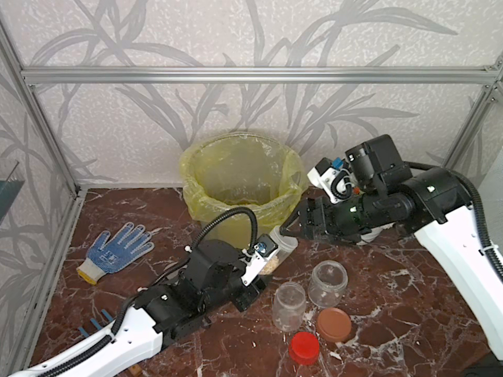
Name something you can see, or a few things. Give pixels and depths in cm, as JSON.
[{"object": "brown jar lid", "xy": [333, 325], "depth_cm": 92.1}, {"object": "brown-lidded oatmeal jar", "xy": [326, 286], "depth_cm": 88.8}, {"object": "red jar lid", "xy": [304, 347], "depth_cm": 88.6}, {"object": "red-lidded oatmeal jar", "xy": [288, 303], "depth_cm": 84.3}, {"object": "blue dotted white work glove", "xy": [106, 256], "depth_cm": 105.9}]
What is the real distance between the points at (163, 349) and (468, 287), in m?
0.408
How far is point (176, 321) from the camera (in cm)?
53.3
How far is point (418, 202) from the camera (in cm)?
47.2
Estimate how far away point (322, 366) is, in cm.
87.4
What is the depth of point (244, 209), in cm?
58.7
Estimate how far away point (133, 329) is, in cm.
51.2
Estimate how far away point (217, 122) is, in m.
1.094
